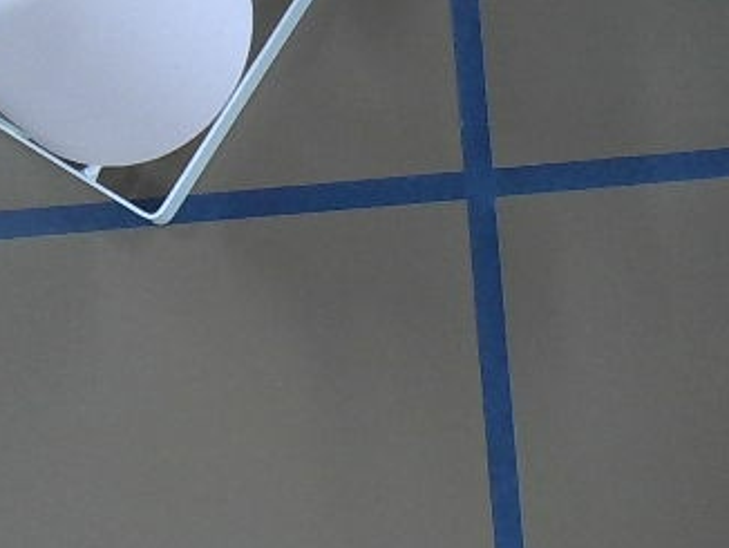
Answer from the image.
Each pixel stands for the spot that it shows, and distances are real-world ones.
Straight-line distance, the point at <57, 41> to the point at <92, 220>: 15 cm.
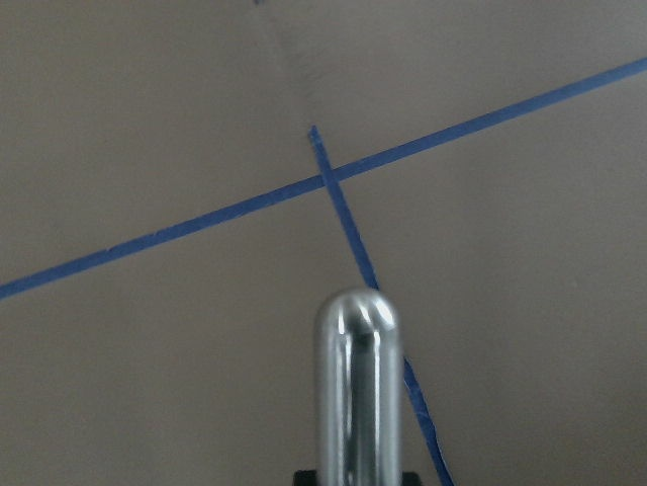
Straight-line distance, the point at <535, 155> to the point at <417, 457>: 24 cm.
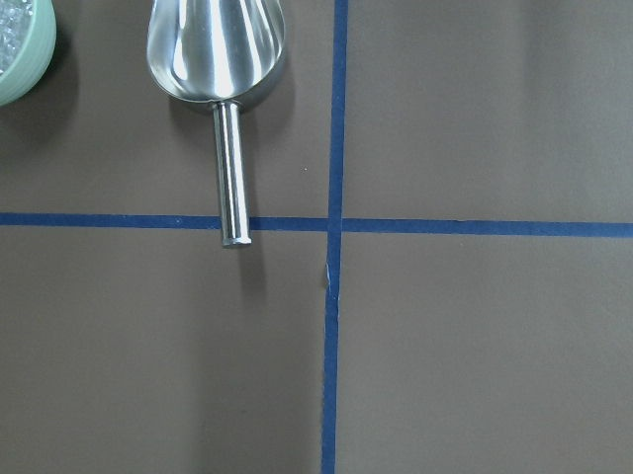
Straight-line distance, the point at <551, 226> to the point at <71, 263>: 36 cm.
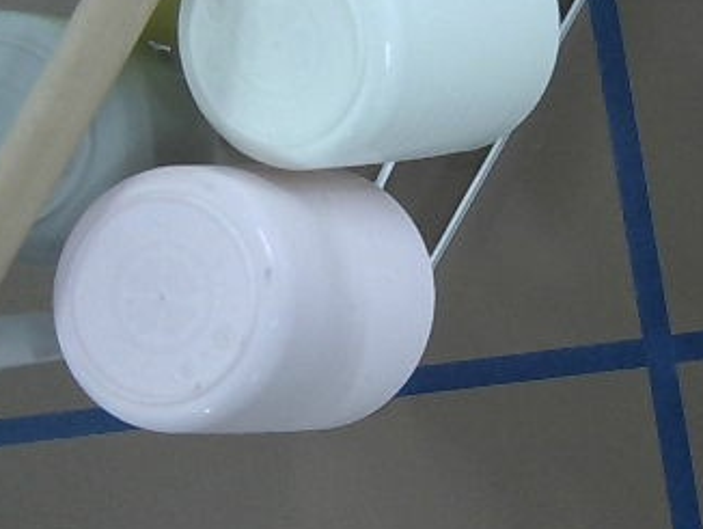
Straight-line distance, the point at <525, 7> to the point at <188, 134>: 9 cm.
